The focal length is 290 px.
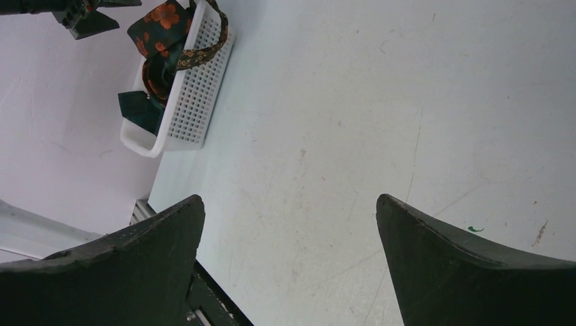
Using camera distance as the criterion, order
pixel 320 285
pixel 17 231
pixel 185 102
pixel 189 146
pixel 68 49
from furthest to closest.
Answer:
pixel 68 49, pixel 189 146, pixel 185 102, pixel 17 231, pixel 320 285

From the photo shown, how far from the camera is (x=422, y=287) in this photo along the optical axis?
9.7cm

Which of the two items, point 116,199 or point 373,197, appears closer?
point 373,197

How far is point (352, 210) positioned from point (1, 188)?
79.1 centimetres

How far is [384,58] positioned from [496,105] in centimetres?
14.7

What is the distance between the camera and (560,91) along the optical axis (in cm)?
24.4

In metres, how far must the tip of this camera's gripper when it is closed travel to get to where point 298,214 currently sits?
0.274

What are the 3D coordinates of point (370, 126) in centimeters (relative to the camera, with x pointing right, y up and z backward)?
(10.0, 4.6, -36.5)

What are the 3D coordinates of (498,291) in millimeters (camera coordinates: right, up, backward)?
(44, -27, -61)

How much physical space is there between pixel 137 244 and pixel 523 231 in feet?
0.946

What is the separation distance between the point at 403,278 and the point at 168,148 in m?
0.543

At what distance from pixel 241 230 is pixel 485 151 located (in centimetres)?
37.0

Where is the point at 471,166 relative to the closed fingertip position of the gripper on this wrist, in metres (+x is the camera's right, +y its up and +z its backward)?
(0.174, 0.015, -0.129)

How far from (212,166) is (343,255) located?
353 mm

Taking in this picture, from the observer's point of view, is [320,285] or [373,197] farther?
[320,285]

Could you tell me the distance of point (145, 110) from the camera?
72.8 cm

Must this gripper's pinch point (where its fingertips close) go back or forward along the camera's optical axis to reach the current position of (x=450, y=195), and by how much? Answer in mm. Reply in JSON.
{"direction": "forward", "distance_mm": 137}

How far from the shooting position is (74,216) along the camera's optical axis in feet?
2.518

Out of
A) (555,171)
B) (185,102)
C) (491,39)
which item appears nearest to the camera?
(555,171)

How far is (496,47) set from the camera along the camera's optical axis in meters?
0.284

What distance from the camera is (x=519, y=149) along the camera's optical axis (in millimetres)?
255

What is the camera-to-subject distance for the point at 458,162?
11.30 inches

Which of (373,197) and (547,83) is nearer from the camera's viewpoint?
(547,83)

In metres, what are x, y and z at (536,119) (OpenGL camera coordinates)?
(0.214, 0.038, -0.251)

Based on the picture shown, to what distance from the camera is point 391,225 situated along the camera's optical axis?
0.125m

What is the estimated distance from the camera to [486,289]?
6.4 centimetres

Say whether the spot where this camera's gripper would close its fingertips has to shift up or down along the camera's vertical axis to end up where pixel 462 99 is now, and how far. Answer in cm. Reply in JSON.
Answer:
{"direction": "up", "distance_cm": 8.3}
